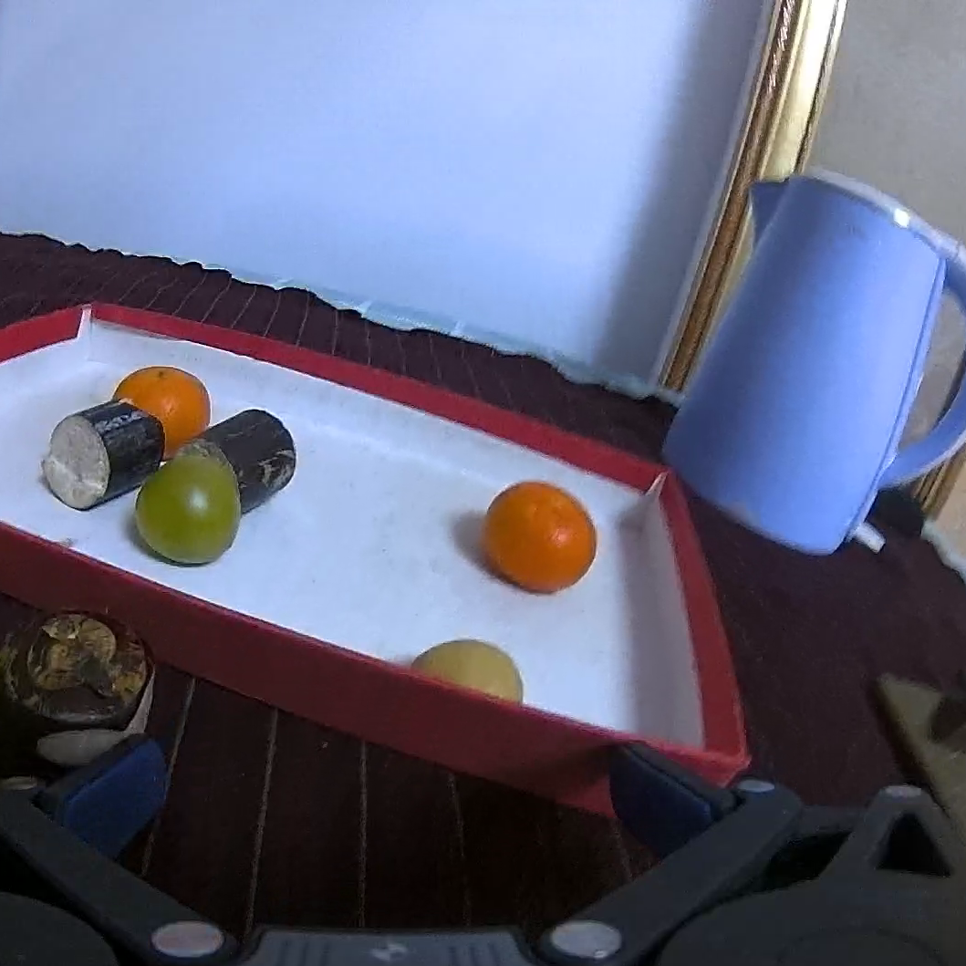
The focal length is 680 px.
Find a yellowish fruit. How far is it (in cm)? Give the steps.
Pixel: (473, 664)
Edges: (427, 649), (520, 679)
Span in pixels = √((520 - 427)² + (679 - 649)²) = 98 px
True span ≈ 2.6 cm
Depth = focal length × true span / span in pixels = 680 × 2.6 / 98 = 18.0 cm
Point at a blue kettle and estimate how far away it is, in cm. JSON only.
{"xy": [803, 385], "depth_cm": 34.5}
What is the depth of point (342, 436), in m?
0.326
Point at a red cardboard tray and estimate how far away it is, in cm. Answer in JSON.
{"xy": [357, 570], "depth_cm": 23.9}
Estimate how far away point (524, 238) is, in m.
0.775
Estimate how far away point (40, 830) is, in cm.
7.3
